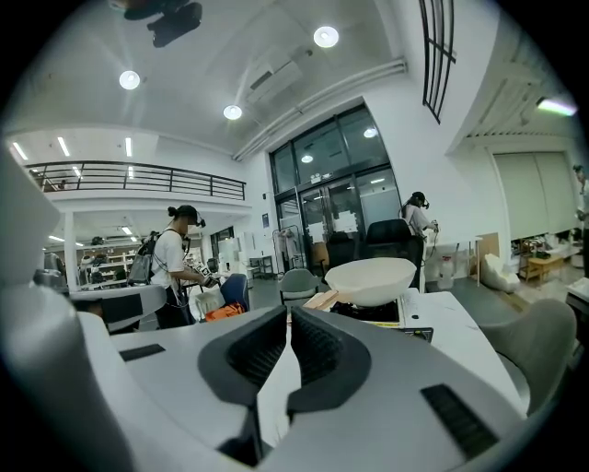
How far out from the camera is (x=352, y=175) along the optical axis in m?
3.010

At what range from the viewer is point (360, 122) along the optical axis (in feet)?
9.059

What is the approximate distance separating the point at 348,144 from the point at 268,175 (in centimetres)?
263.8

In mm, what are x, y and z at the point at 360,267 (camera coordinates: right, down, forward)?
(294, 119, 551)

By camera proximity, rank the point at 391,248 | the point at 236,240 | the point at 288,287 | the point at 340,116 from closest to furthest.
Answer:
the point at 391,248 < the point at 288,287 < the point at 340,116 < the point at 236,240

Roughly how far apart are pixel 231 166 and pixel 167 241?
4.870m

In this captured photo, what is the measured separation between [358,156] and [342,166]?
1.535 feet

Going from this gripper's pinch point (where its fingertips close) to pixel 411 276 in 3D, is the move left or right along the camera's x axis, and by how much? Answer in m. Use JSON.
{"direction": "right", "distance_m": 0.333}

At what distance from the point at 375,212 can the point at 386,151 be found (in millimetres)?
1452

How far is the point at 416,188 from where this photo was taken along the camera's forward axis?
6.729ft

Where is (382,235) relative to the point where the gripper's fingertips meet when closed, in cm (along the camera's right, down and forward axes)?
(73.5, -8.7, 88.7)

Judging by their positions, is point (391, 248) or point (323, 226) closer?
point (391, 248)

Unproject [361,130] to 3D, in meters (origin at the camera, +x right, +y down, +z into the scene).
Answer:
(1.789, -2.800, 2.792)

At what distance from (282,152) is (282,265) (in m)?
3.838

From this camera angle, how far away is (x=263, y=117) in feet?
12.640

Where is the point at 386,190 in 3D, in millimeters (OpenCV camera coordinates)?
(2122, -1097, 2630)

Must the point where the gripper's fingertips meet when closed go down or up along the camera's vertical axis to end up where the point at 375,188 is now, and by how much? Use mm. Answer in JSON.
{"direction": "up", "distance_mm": 1227}

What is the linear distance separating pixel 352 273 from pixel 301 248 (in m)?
3.403

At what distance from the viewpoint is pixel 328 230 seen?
352.5 centimetres

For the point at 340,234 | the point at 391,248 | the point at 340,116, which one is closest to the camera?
the point at 391,248

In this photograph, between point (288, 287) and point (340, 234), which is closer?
point (288, 287)

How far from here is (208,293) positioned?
1989 millimetres

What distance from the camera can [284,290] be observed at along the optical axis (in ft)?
5.091

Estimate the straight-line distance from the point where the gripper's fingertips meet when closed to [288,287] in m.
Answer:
1.502

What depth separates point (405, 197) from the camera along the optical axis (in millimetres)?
2226

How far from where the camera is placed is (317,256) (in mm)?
3735

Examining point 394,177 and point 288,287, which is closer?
point 288,287
